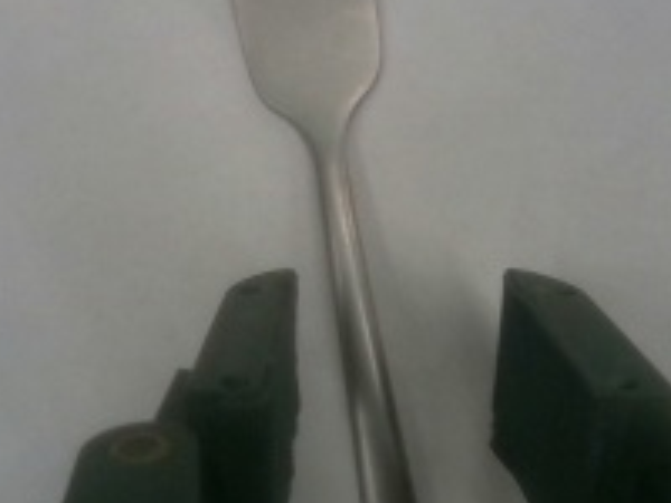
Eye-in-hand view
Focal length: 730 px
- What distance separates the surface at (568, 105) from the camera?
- I'd estimate 12.2 cm.
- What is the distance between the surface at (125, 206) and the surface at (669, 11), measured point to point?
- They're about 9.7 cm apart.
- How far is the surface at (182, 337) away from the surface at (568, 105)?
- Around 7.6 cm.
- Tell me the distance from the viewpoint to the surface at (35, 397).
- About 12.6 cm from the camera.
